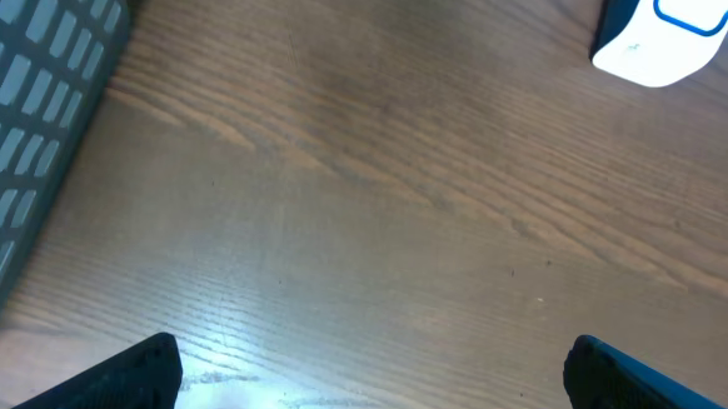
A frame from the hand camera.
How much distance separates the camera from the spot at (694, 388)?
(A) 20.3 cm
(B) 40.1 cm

B

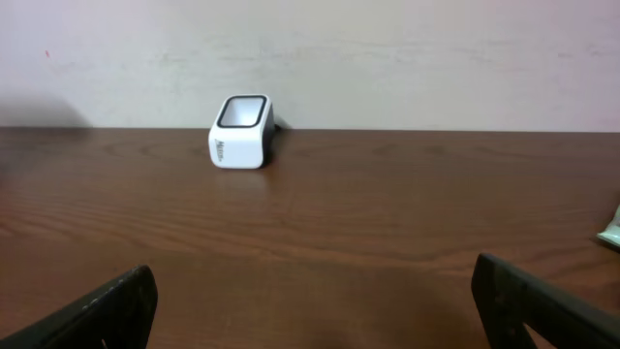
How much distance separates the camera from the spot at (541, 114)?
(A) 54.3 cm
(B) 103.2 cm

A

